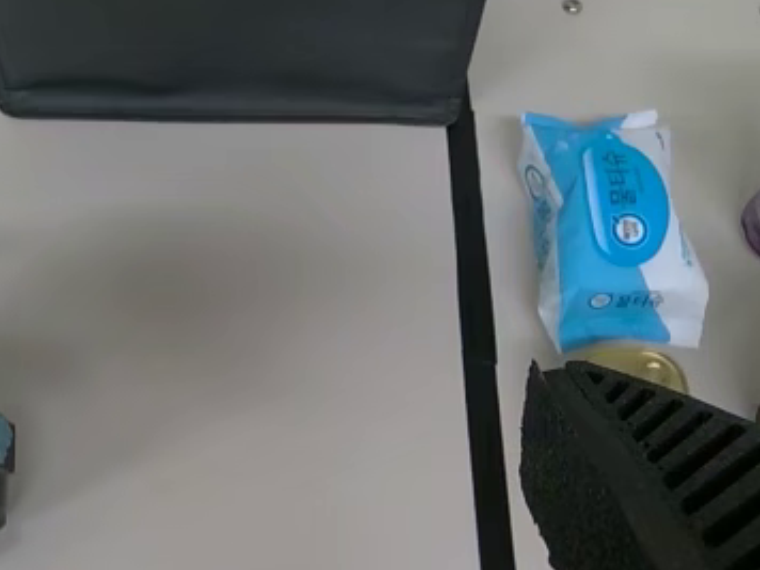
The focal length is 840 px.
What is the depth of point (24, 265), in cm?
49.5
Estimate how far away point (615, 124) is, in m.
0.50
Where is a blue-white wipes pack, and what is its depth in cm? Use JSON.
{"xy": [624, 280], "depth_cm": 44.5}
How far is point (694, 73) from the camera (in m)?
0.57
